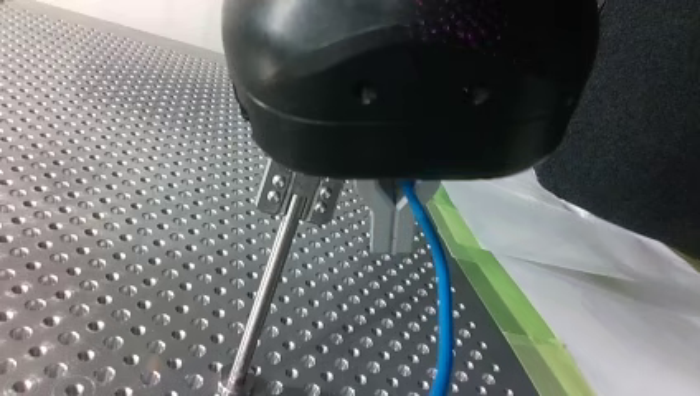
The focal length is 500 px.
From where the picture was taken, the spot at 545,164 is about 842 millimeters away.
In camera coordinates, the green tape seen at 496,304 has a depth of 401 millimeters.
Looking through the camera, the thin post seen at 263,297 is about 221 millimeters away.
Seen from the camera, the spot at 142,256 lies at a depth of 310 millimeters.
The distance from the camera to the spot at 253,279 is 326 millimeters.
